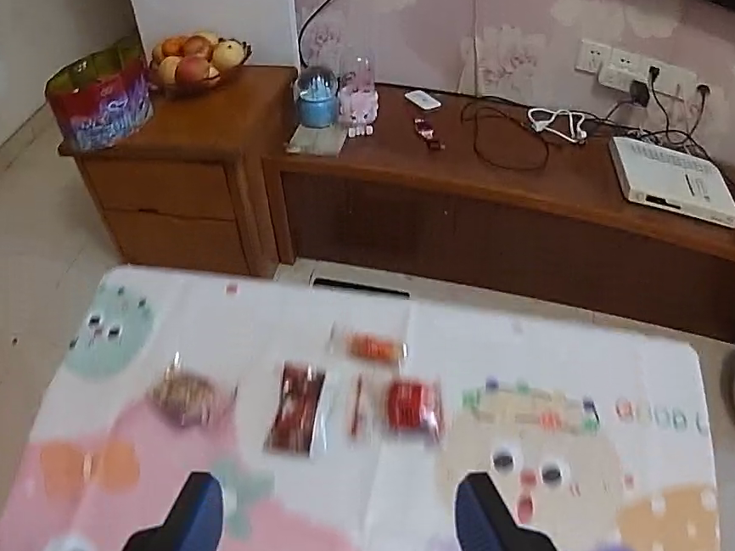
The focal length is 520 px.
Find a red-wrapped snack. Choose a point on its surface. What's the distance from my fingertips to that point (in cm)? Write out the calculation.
Where the fingertips would meet: pixel (342, 490), depth ≈ 12.9 cm
Red-wrapped snack: pixel (413, 408), depth ≈ 42.0 cm
Forward = object depth - fingertip depth = 42.0 - 12.9 = 29.1 cm
Right of the fingertips ≈ 6.1 cm
Down from the fingertips ≈ 1.3 cm
Straight-line distance = sqrt(forward^2 + right^2 + down^2) = sqrt(29.1^2 + 6.1^2 + 1.3^2) = 29.8 cm
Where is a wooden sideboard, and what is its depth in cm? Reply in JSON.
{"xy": [177, 193], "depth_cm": 114.5}
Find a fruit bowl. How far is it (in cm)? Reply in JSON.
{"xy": [230, 52], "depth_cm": 107.5}
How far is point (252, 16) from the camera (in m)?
1.122
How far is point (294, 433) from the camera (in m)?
0.444
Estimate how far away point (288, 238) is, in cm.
138.4
